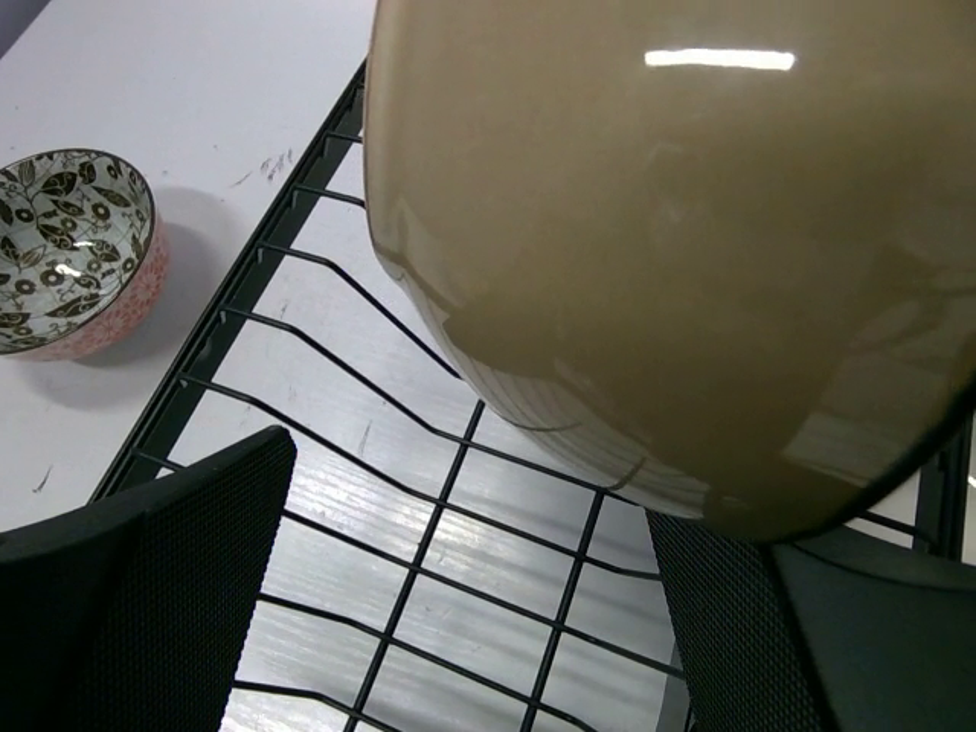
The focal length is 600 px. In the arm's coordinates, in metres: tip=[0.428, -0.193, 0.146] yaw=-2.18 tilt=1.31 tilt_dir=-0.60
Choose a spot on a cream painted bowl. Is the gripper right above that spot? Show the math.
Cream painted bowl: pixel (676, 224)
Where the gripper would land: (462, 440)
Error right in the picture ≈ 0.027 m
Error up in the picture ≈ -0.013 m (measured parallel to the ground, though from here the point appears above the landing spot)
Picture right, in the arm's axes = (cos(yaw), sin(yaw)) = (cos(-2.18), sin(-2.18)) = (-0.572, -0.820)
Picture up, in the arm's axes = (-sin(yaw), cos(yaw)) = (0.820, -0.572)
Move = error right × picture right + error up × picture up = 0.027 × (-0.572, -0.820) + (-0.013) × (0.820, -0.572) = (-0.026, -0.015) m
New position = tip + move = (0.428, -0.193) + (-0.026, -0.015) = (0.402, -0.208) m
Length of the move = √((-0.026)² + (-0.015)²) = 0.030 m
Lined up (within 0.02 m)? 0.030 ≥ 0.02, so no
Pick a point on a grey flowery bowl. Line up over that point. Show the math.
Grey flowery bowl: pixel (83, 244)
Where the gripper would land: (462, 440)
Error right in the picture ≈ -0.231 m
Error up in the picture ≈ 0.156 m
Picture right, in the arm's axes = (cos(yaw), sin(yaw)) = (cos(-2.18), sin(-2.18)) = (-0.572, -0.820)
Picture up, in the arm's axes = (-sin(yaw), cos(yaw)) = (0.820, -0.572)
Move = error right × picture right + error up × picture up = -0.231 × (-0.572, -0.820) + 0.156 × (0.820, -0.572) = (0.260, 0.100) m
New position = tip + move = (0.428, -0.193) + (0.260, 0.100) = (0.688, -0.093) m
Length of the move = √(0.260² + 0.100²) = 0.279 m
Lined up before moving (within 0.02 m)? 0.279 ≥ 0.02, so no
